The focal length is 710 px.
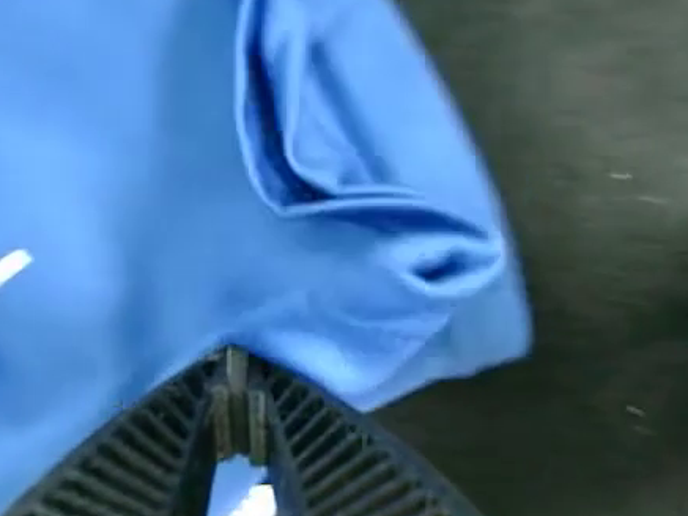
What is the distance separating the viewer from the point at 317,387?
0.377 feet

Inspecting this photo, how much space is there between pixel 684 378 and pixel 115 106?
13.9 centimetres

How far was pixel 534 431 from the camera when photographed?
0.169m

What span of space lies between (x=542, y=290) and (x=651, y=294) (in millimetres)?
24

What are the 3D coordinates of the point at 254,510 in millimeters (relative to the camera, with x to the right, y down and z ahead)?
(-22, 61, 170)

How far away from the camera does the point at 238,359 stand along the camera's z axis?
5.07 inches

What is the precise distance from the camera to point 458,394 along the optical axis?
168 mm

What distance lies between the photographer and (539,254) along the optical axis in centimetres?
16.2

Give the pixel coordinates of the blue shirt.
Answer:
(57,110)

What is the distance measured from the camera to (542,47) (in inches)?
6.12

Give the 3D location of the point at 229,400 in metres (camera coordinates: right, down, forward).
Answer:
(-0.019, 0.024, 0.119)

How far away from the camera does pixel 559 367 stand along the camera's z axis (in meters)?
0.166

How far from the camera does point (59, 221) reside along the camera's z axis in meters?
0.152

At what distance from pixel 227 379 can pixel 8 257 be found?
0.064 m

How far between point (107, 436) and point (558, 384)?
4.20 inches

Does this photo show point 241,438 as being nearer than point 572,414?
Yes

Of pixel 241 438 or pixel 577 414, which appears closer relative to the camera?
pixel 241 438
